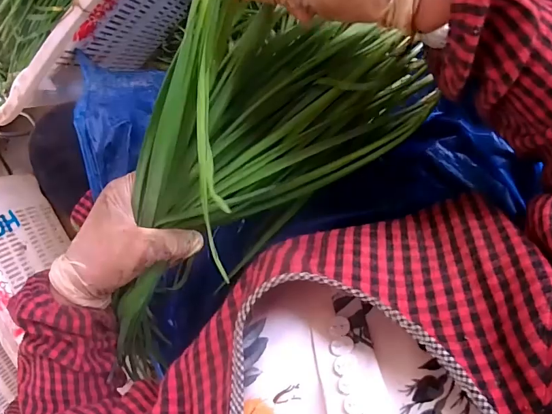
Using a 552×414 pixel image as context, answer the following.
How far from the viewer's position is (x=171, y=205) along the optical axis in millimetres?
297

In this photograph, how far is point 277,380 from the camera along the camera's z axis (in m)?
0.209

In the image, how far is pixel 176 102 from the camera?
0.261m

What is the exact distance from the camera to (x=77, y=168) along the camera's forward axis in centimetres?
40.7

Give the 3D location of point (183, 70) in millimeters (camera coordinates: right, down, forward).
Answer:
(-59, -87, 252)

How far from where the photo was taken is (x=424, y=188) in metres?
0.348

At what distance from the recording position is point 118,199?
0.977ft

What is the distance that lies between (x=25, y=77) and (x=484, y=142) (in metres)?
0.555

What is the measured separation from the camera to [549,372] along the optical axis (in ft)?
0.475

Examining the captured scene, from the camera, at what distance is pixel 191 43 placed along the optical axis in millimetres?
246

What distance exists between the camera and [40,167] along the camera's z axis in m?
0.406

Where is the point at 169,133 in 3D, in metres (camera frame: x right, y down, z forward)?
(-0.070, -0.049, 0.268)

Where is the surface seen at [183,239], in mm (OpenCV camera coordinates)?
(-70, 24, 310)

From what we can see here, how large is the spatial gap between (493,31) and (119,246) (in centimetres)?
27.5
